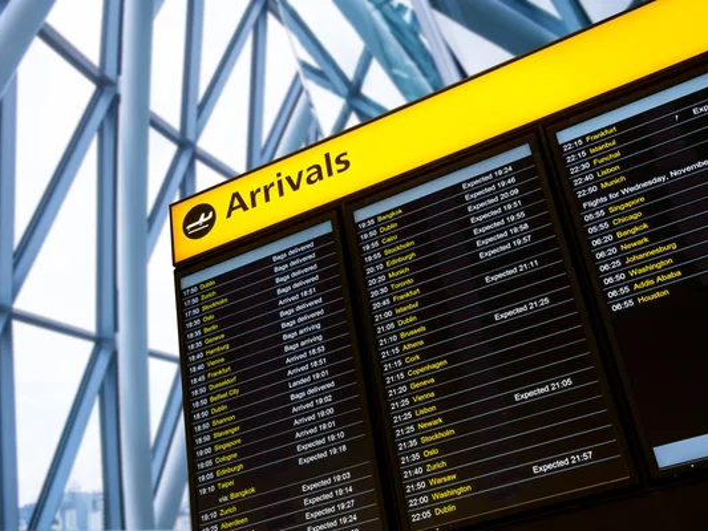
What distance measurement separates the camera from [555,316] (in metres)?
2.80

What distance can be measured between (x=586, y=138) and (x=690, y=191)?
1.51 feet

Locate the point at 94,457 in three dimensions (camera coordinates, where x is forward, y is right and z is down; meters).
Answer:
(11.99, -3.98, 2.95)

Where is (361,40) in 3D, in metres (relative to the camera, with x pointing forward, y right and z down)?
(9.94, 0.10, -2.87)

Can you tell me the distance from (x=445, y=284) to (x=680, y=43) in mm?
1266

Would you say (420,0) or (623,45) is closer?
(623,45)

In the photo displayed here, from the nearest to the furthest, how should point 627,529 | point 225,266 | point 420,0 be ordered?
point 627,529 < point 225,266 < point 420,0

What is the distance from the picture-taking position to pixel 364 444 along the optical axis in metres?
2.98

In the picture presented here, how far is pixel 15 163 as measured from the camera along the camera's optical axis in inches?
399

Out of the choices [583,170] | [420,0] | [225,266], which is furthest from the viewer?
[420,0]

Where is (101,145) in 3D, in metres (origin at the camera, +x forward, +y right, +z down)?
(12.39, -4.01, -1.91)

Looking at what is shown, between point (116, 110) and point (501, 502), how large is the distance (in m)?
11.1

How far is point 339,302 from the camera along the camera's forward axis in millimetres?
3285

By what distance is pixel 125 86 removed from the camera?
10701 mm

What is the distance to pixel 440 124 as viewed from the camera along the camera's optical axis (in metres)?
3.34

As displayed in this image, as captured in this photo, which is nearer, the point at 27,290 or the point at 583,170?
the point at 583,170

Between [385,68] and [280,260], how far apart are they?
21.5 feet

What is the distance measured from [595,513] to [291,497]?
1163 millimetres

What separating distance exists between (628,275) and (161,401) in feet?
44.9

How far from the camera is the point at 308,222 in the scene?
3.50 meters

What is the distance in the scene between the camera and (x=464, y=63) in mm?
7589

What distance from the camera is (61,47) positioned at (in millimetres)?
10971

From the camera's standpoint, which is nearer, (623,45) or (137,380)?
(623,45)
